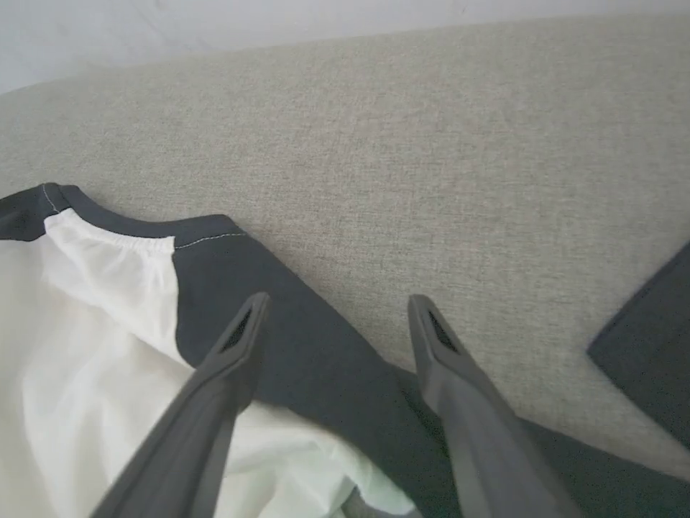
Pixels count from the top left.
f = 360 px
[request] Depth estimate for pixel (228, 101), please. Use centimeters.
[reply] 30.4cm
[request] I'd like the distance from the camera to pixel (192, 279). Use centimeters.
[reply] 20.1cm
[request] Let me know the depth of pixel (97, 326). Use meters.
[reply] 0.211m
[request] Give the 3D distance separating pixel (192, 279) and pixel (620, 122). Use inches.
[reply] 10.6in
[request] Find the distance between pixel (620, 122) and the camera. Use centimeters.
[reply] 20.9cm
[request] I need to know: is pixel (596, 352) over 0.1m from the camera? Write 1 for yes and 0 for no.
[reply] 1
